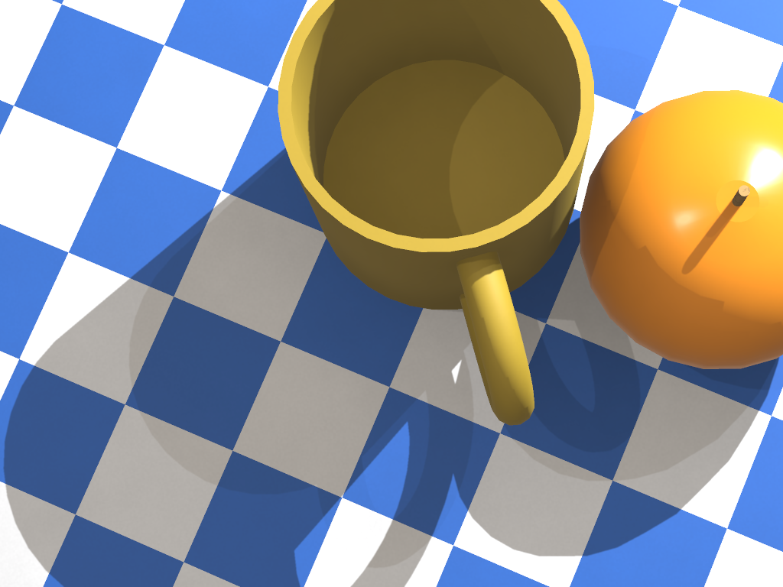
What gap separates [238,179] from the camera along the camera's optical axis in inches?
17.96

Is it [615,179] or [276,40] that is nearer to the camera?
[615,179]

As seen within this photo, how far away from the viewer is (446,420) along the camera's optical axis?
0.442 m

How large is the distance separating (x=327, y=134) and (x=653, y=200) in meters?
0.098

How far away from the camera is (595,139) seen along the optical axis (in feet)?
1.484

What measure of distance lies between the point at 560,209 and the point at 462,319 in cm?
6.4

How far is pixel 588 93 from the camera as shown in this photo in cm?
37.4

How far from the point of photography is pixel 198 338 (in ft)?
1.474

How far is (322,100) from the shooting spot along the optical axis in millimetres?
423

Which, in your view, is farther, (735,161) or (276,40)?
(276,40)

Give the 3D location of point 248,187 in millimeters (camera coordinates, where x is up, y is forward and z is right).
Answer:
(28, 456, -39)

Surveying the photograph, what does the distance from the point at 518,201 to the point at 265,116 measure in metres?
0.072

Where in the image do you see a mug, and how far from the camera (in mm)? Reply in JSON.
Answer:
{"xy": [443, 154], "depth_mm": 450}

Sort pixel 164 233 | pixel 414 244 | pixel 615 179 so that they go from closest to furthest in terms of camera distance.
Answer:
pixel 414 244
pixel 615 179
pixel 164 233

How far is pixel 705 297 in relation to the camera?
0.387 m

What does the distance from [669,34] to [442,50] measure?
2.46 inches

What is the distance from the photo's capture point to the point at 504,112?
45.1 centimetres

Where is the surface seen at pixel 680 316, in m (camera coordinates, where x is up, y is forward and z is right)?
(-0.005, 0.392, 0.067)
